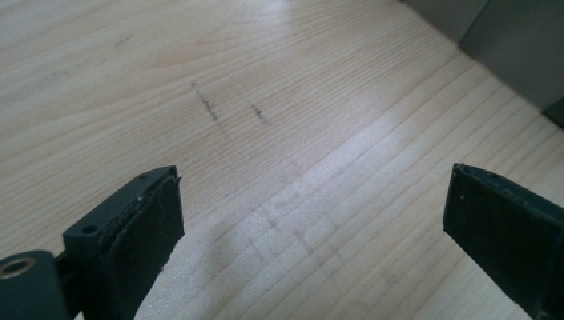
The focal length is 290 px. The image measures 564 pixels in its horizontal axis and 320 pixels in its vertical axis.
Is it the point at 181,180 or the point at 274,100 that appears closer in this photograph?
the point at 181,180

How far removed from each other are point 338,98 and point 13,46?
203mm

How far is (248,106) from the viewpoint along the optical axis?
0.160 meters

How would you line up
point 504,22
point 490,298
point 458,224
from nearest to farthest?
point 458,224 < point 490,298 < point 504,22

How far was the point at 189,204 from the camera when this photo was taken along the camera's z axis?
0.138m

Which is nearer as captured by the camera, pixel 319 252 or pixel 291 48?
pixel 319 252

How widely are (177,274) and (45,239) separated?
0.210 feet

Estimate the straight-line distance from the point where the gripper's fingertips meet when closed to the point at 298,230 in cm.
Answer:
3.2

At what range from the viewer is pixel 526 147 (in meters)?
0.150

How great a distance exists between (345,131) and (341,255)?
63 mm

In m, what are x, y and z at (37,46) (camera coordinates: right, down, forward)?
(-0.152, -0.071, 0.179)

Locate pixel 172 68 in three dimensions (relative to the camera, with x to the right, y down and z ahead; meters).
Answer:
(-0.065, -0.054, 0.171)

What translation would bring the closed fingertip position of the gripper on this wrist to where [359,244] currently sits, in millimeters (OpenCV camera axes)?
(25, 31, 17)

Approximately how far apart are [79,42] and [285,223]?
172 millimetres

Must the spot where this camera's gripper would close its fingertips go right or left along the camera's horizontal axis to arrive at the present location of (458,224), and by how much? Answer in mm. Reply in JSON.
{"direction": "right", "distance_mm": 46}

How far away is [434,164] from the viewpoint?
5.76 inches

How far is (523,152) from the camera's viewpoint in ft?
0.487

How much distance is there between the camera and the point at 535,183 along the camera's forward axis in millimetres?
142

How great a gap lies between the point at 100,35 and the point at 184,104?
0.081m

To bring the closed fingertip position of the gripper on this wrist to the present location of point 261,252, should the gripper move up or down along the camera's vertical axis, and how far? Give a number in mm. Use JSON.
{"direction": "down", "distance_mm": 34}

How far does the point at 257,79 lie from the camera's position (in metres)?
0.168

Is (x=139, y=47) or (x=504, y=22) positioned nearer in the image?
(x=504, y=22)

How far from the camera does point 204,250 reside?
0.425 ft

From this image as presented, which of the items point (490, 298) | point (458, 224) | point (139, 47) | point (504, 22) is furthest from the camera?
point (139, 47)

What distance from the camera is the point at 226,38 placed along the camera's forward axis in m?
0.181

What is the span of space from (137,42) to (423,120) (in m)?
0.177

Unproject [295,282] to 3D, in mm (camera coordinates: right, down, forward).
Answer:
(6, 52, 124)
